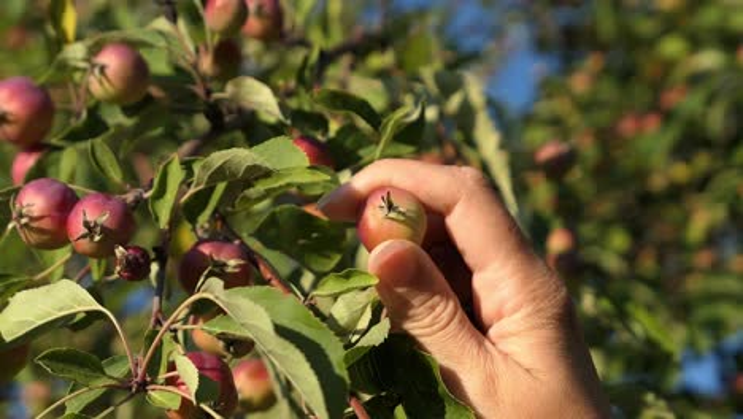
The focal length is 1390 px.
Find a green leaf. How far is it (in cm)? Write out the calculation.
Position in the image: (284, 184)
Opposite edges: (238, 197), (334, 175)
Apparent span = √((334 - 238)² + (197 - 175)²) = 98 px
Physical span ≈ 3.7 cm
Depth = focal length × physical span / apparent span = 1390 × 3.7 / 98 = 52.5 cm
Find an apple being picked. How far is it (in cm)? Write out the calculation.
Position in the image: (391, 218)
Opposite edges: (358, 224), (424, 211)
Apparent span = √((424 - 358)² + (224 - 211)²) = 67 px
Physical span ≈ 2.5 cm
Depth = focal length × physical span / apparent span = 1390 × 2.5 / 67 = 51.9 cm
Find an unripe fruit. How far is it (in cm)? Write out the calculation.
Position in the image: (43, 213)
Opposite edges: (38, 248), (48, 178)
Apparent span = √((48 - 38)² + (248 - 178)²) = 71 px
Physical span ≈ 2.6 cm
Depth = focal length × physical span / apparent span = 1390 × 2.6 / 71 = 50.9 cm
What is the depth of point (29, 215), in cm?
51.8
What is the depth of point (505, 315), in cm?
51.8
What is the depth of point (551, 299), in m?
0.521
